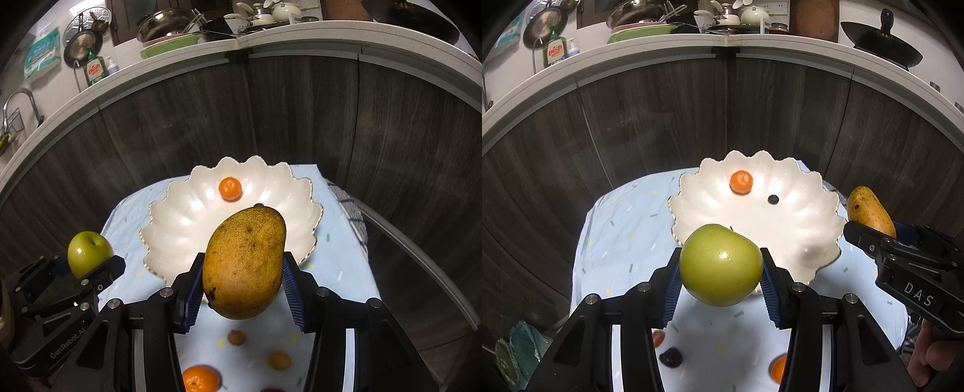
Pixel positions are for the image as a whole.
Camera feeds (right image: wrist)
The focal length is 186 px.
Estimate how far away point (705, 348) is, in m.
0.188
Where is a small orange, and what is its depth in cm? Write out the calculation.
Pixel: (741, 182)
Edge pixels: (729, 180), (753, 184)
Apparent size = sqrt((753 - 729)^2 + (184 - 180)^2) = 24 px
Real size: about 4.7 cm
Depth = focal length * real size / apparent size = 186 * 4.7 / 24 = 36.4 cm
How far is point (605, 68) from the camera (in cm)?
26.0
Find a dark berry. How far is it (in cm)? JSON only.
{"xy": [773, 198], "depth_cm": 35.2}
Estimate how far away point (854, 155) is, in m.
0.365
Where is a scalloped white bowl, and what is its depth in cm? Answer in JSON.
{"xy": [807, 241], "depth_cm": 28.7}
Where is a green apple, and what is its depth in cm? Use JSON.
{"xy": [720, 265], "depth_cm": 8.0}
